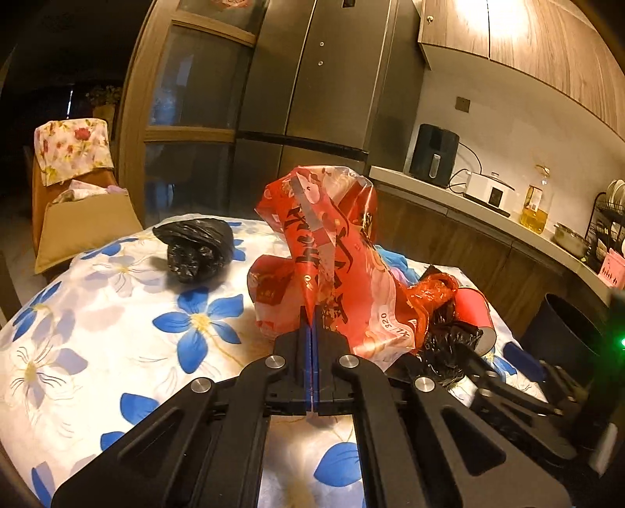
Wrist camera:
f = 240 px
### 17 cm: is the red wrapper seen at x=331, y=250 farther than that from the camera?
No.

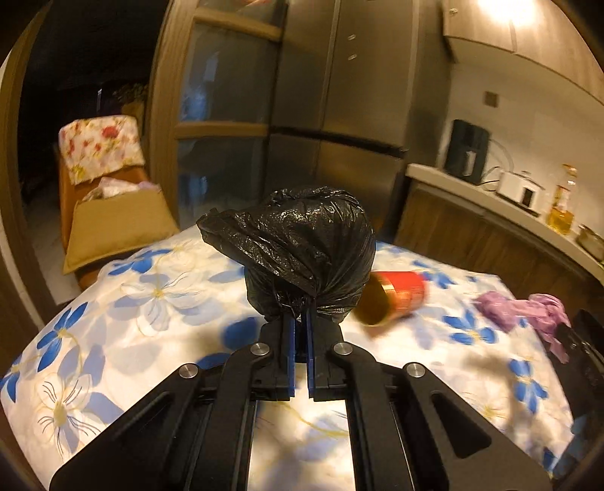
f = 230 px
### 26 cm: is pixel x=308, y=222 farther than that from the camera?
No.

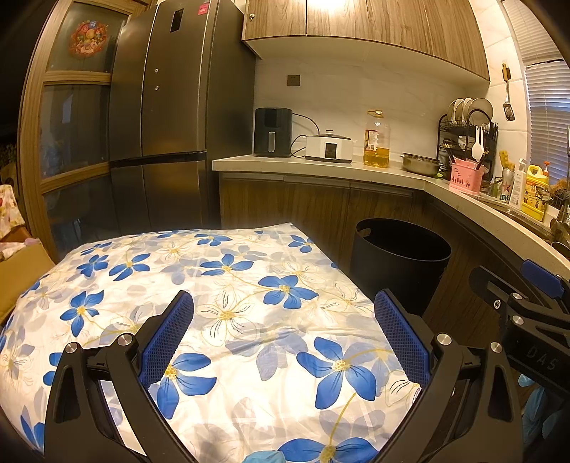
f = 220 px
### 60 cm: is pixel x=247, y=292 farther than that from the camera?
No.

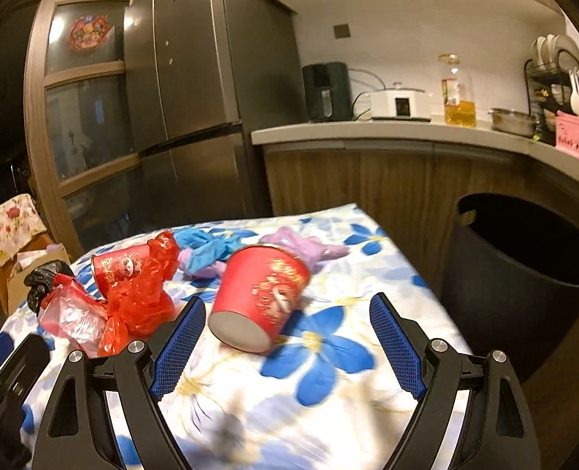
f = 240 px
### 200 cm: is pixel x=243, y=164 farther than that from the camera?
No.

